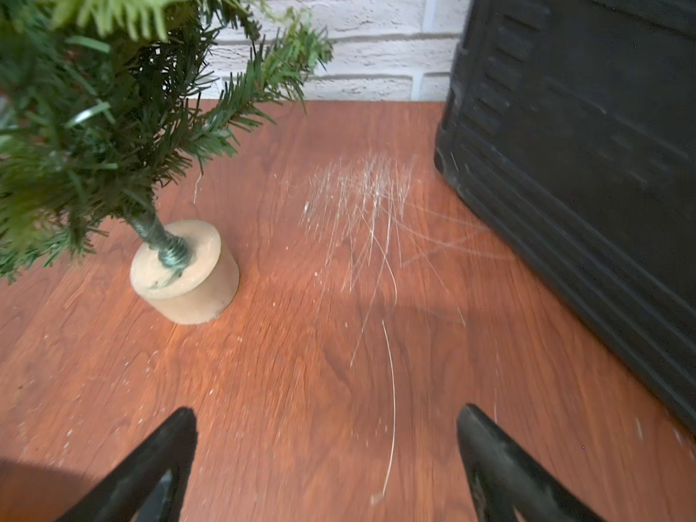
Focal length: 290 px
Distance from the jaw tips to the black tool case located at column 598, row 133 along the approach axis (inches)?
4.4in
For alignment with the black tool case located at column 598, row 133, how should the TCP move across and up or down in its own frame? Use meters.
0.148m to the right, then 0.072m up
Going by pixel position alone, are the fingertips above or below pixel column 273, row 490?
above
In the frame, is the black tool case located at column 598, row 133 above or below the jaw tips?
above
